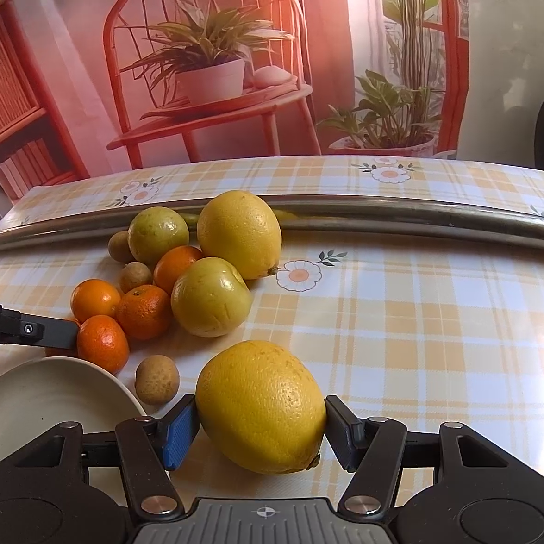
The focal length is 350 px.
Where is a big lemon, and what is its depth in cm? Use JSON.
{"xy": [260, 403], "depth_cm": 11.7}
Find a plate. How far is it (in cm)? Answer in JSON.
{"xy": [44, 392], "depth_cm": 19.2}
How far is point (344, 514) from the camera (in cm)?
5.5
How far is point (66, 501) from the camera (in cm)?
5.2
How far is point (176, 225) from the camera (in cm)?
24.3
